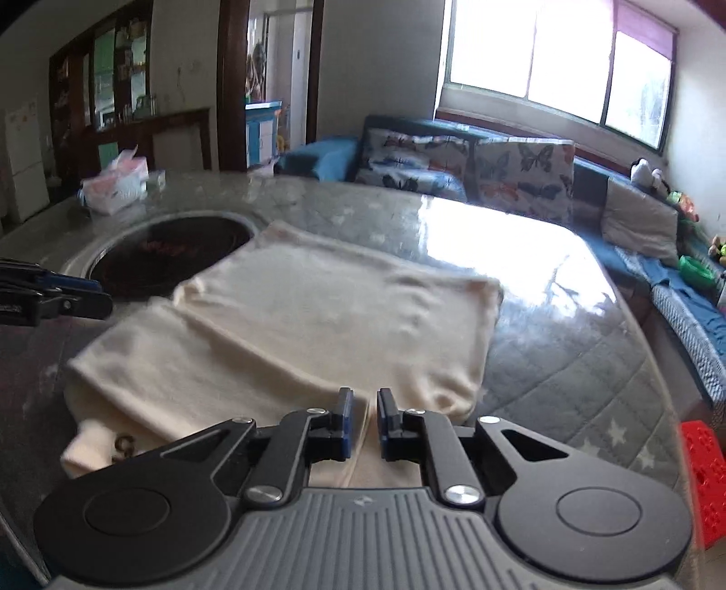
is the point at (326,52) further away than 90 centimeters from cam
yes

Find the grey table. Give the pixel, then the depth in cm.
(566,363), 26 centimeters

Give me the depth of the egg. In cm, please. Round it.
This image doesn't seem to have an egg in it.

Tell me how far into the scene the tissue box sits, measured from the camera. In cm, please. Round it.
46 centimeters

